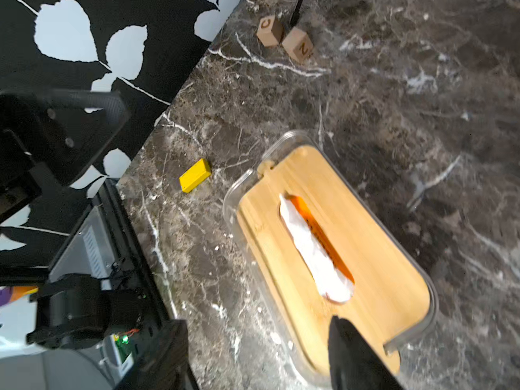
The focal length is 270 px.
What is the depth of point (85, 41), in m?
0.477
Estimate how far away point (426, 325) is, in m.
0.181
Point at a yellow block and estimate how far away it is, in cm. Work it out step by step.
Pixel: (198, 172)
Opposite edges: (181, 187), (208, 164)
Apparent size = √((208 - 181)² + (187 - 164)²) = 35 px
True size ≈ 6.4 cm
Distance = focal length × true size / apparent size = 270 × 6.4 / 35 = 49.4 cm
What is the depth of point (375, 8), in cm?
36.8
